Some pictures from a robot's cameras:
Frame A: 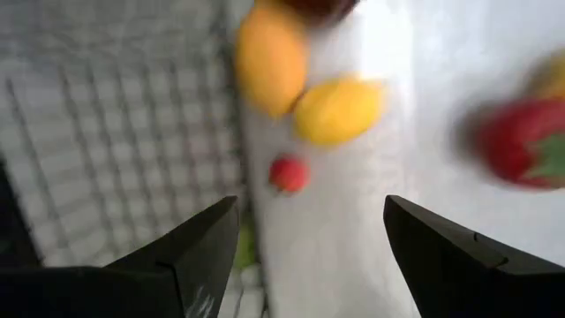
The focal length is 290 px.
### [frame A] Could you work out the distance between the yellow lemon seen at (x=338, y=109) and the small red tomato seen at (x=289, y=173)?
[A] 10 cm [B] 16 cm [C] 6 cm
[C]

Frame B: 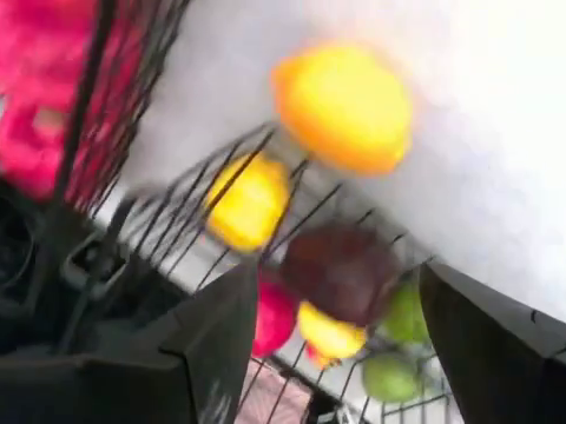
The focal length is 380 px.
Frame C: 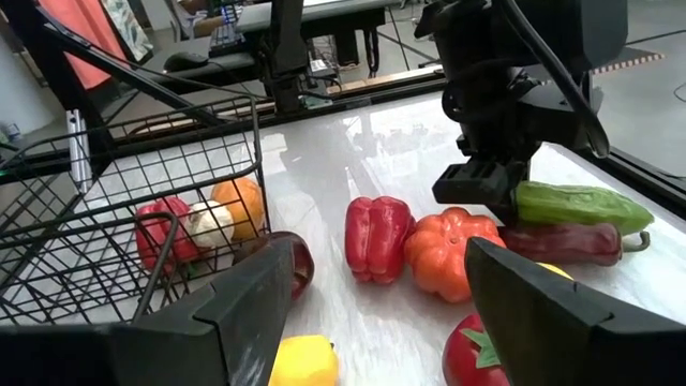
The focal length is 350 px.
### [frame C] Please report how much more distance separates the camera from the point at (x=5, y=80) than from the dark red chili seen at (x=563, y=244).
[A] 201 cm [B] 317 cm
[B]

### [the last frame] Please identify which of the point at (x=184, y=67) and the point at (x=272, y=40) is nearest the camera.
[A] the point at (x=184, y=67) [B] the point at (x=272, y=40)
[B]

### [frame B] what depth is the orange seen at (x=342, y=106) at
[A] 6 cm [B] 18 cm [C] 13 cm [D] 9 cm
[B]

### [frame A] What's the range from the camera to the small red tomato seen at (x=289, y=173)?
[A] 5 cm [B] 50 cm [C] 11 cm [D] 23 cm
[D]

